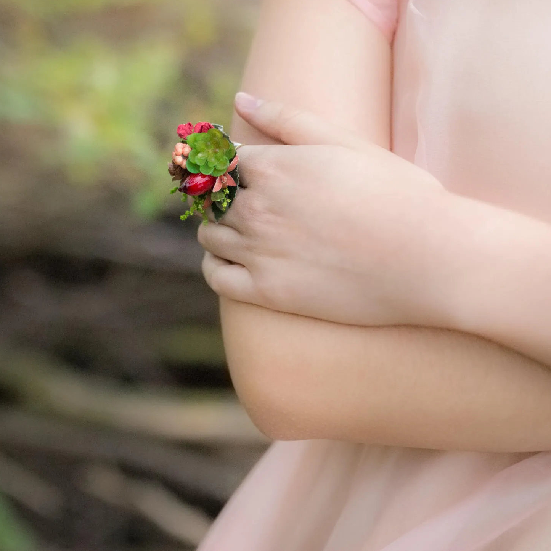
Tell me how long the floral ring at (x=204, y=169) is, end to end. In cm, please.

approx. 4.0 cm

Let's figure out how wide the floral ring at (x=204, y=169) is. In cm, please.

approx. 2.8 cm

